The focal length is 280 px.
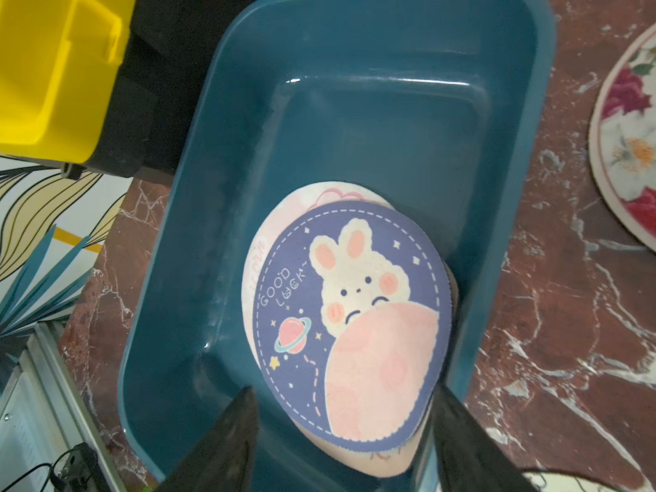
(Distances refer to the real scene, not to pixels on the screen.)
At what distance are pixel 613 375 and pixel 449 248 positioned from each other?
113 millimetres

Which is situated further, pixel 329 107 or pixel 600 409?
pixel 329 107

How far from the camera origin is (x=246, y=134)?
0.902 ft

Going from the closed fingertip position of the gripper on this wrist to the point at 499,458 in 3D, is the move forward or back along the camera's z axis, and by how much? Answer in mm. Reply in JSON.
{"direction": "back", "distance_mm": 33}

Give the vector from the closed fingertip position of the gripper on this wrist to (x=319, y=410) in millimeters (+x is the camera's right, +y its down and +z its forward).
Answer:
(-12, 69, 120)

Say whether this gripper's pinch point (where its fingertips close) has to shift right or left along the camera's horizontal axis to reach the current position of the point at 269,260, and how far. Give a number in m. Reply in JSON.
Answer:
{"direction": "left", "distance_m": 0.059}

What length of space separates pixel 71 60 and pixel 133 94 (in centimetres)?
3.4

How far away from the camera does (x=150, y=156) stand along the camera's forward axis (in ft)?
0.726

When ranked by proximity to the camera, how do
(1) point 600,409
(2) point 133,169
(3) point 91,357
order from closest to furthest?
(1) point 600,409 → (2) point 133,169 → (3) point 91,357

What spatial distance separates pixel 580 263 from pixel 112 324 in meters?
0.502

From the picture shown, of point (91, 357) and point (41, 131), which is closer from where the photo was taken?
point (41, 131)

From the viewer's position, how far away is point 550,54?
0.126m

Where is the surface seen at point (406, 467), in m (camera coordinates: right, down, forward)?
(0.052, 0.136, 0.181)

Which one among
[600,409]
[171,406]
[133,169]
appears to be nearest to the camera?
[600,409]

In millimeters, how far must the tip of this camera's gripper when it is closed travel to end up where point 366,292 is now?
118

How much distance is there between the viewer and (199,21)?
235mm

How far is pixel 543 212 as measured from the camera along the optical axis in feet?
0.588

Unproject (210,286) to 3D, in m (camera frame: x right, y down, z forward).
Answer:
(-0.116, 0.038, 0.284)

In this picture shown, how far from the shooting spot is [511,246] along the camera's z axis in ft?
0.608

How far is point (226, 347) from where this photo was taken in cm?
28.2

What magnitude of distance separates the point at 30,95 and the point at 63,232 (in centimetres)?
35.2

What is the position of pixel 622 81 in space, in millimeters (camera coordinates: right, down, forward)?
(189, -98, 166)

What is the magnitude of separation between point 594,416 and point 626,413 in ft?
0.050

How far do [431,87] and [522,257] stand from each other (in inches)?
5.47

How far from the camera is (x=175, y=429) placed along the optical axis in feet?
0.783

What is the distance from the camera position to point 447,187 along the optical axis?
0.662ft
